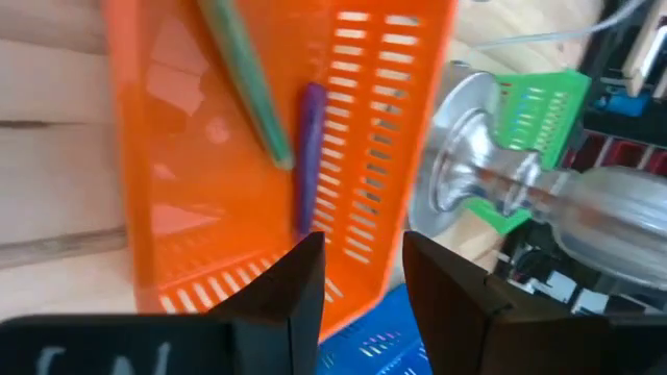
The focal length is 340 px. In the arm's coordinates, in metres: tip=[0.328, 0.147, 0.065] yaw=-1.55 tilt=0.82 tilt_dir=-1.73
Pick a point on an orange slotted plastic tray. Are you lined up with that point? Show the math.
Orange slotted plastic tray: at (262, 147)
Spot straight below the gripper: (243, 182)
Offset right in the image ≈ 0.011 m
Offset up in the image ≈ 0.014 m
Image right, in the arm's axes = (cos(yaw), sin(yaw)) = (cos(-1.55), sin(-1.55)) = (0.021, -1.000)
Image up, in the arm's axes = (-sin(yaw), cos(yaw)) = (1.000, 0.021)
Move = offset right × image right + offset up × image up = 0.011 × (0.021, -1.000) + 0.014 × (1.000, 0.021) = (0.014, -0.011) m
Target = tip + move = (0.328, 0.147) + (0.014, -0.011) = (0.342, 0.136) m
Distance to move = √(0.014² + (-0.011)²) = 0.018 m
Lined up (within 0.02 m)? 0.018 < 0.02, so yes
